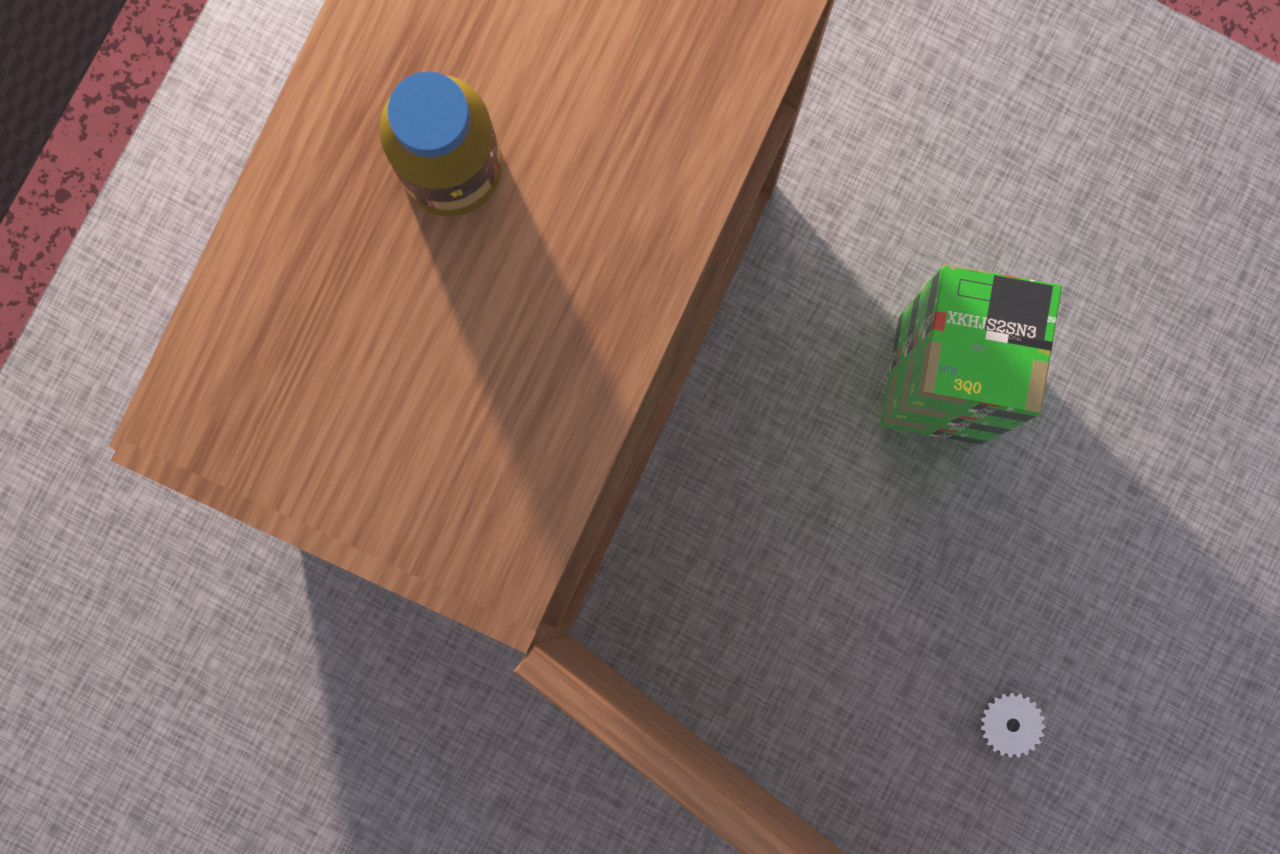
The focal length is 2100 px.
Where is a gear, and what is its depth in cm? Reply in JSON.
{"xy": [1000, 718], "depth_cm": 131.2}
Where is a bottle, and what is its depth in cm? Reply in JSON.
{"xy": [441, 143], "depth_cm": 78.6}
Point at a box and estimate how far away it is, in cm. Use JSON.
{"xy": [971, 355], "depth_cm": 114.3}
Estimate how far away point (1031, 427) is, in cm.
134.2
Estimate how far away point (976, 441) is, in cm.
132.7
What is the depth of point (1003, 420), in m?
1.196
